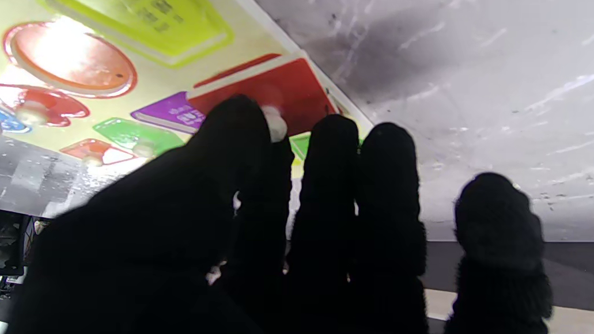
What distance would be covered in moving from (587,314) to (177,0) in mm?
503

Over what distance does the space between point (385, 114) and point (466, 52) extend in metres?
0.046

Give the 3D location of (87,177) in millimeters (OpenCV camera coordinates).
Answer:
(-206, 10, 300)

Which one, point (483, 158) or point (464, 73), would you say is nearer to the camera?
point (464, 73)

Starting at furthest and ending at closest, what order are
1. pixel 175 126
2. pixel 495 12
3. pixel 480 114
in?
pixel 175 126 → pixel 480 114 → pixel 495 12

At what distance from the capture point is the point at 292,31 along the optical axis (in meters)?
0.104

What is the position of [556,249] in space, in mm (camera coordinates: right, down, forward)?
(316, 101, 392)

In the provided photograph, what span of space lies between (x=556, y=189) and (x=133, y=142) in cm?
28.9

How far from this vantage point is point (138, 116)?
0.166 metres

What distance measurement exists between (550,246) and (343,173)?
42.5 cm

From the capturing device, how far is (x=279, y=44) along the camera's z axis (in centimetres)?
10.7

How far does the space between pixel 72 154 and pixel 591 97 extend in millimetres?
313

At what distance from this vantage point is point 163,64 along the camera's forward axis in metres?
0.122

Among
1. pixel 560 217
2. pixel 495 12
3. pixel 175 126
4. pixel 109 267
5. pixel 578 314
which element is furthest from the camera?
pixel 578 314

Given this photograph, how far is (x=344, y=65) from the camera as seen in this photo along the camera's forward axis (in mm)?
118

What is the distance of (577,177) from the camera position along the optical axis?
20.1 cm

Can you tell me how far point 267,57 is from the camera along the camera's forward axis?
11.2 cm

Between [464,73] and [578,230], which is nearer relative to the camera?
[464,73]

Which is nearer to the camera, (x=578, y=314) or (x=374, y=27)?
(x=374, y=27)

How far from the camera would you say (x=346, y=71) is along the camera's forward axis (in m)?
0.121

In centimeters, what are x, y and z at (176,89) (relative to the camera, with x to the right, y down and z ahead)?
(-5.4, -3.5, 13.8)

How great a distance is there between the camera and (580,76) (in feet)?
0.373

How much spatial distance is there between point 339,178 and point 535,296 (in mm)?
65
